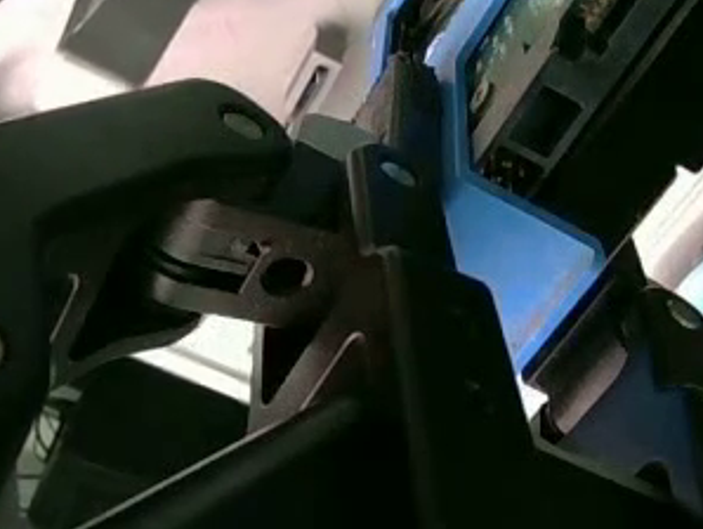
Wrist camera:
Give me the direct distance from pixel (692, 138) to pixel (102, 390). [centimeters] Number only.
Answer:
127.5
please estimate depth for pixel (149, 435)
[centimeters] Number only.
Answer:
131.4
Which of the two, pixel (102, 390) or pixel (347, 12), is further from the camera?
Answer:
pixel (102, 390)
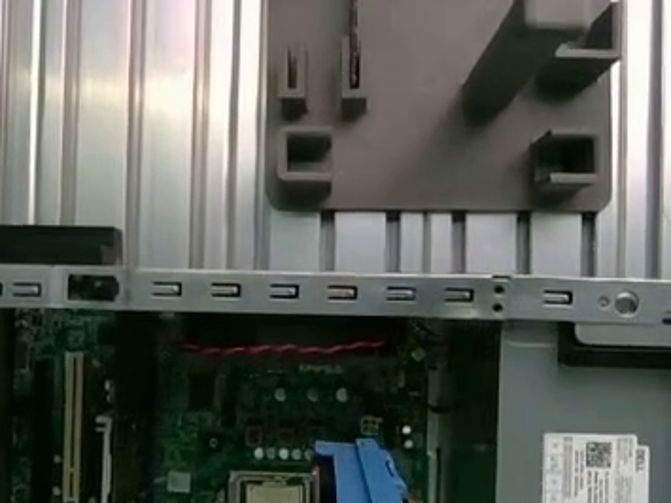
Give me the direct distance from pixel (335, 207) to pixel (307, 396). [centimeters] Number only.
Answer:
11.3
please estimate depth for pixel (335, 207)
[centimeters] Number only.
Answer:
45.2
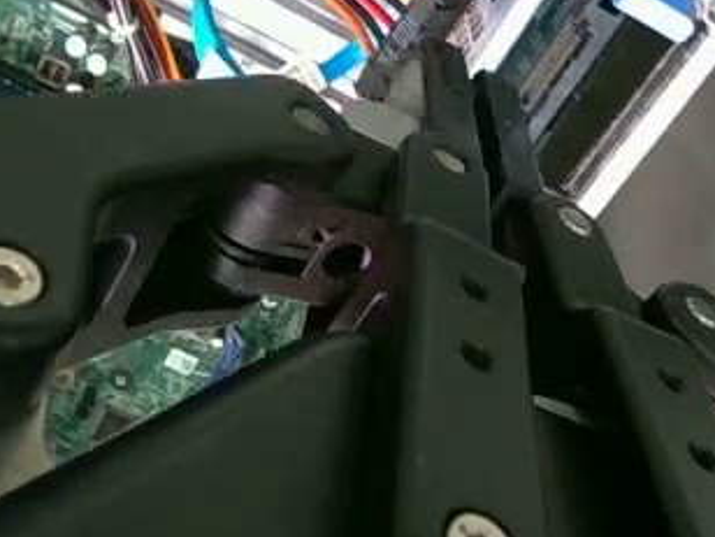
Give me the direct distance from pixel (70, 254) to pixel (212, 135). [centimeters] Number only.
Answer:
2.8
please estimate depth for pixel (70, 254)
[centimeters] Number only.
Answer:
7.6
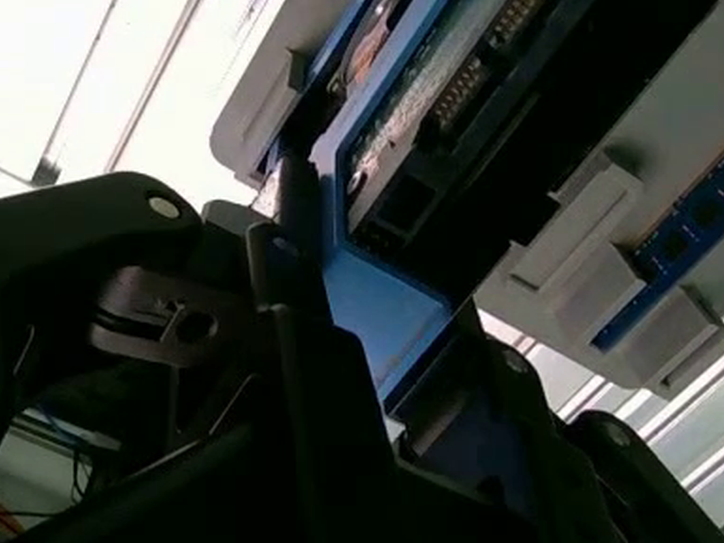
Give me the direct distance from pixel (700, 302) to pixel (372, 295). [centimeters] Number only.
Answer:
21.4
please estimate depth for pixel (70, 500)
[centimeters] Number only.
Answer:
127.6
